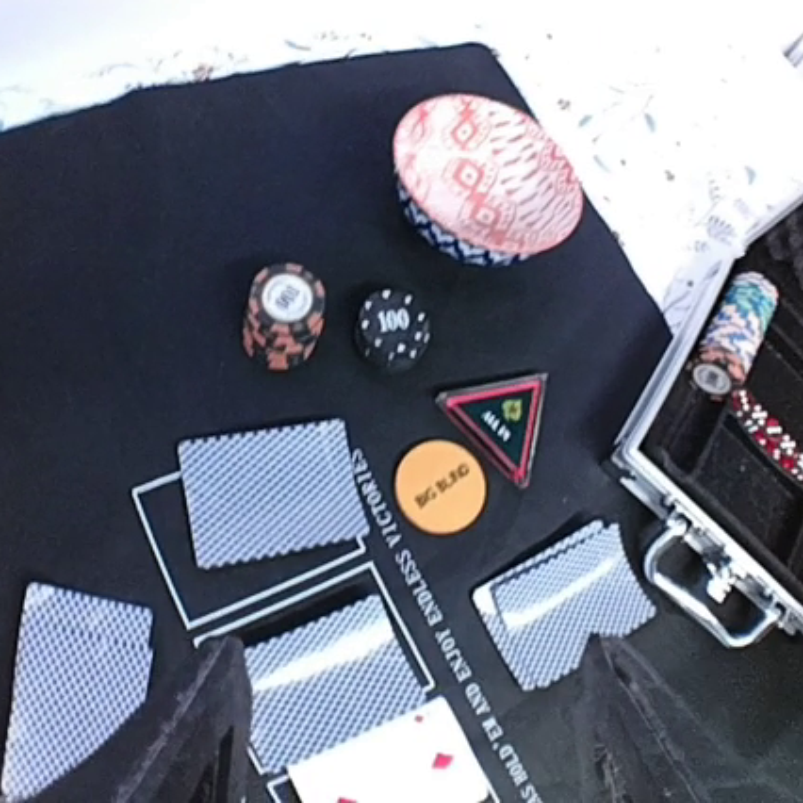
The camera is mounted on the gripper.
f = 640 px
To line the gripper up with the card at (413, 760), it should move 1 mm to the right and 207 mm down.
To reach the red triangle marker at (498, 415), the hand has to go right.
The gripper's remaining advance to be level with the card at (413, 760) is 90 mm.
